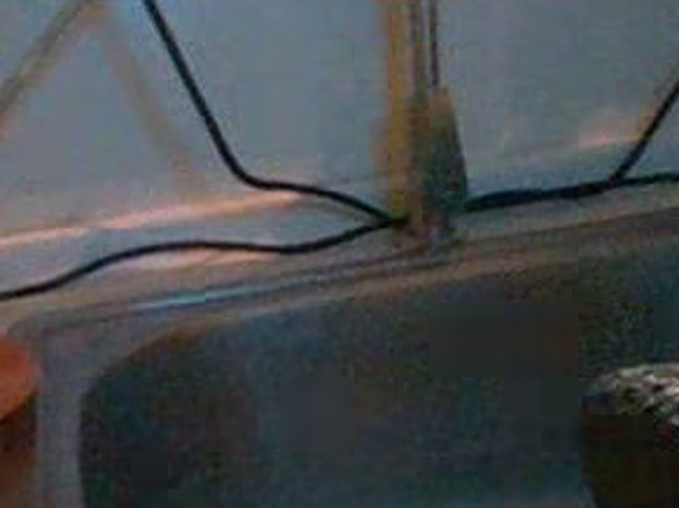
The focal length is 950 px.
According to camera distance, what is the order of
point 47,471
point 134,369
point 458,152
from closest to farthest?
point 47,471, point 134,369, point 458,152

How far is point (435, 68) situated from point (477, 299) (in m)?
0.13

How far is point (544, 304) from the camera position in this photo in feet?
1.81

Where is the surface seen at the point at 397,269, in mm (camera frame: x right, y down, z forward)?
(31, 9, 549)

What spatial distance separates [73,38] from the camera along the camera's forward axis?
52.6 cm

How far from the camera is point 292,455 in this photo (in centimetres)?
52.1

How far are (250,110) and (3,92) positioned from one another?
144 millimetres

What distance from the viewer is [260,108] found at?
0.57 metres

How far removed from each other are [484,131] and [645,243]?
0.13 m

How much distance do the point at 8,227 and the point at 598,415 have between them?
1.656ft

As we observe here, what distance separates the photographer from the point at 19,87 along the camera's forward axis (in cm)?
52.4

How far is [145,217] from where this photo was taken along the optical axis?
22.59 inches

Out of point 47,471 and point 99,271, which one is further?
point 99,271

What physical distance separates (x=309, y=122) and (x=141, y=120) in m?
0.10

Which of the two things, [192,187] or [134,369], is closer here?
[134,369]

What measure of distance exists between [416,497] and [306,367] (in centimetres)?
10.5

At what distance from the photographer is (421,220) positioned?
567mm

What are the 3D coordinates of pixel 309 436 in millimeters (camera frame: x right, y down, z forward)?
(-18, 102, 523)

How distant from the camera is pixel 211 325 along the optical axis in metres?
0.49

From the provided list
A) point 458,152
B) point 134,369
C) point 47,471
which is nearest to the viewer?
point 47,471

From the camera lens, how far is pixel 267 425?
512 millimetres

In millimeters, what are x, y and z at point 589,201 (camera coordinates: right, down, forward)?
(157, -32, 635)
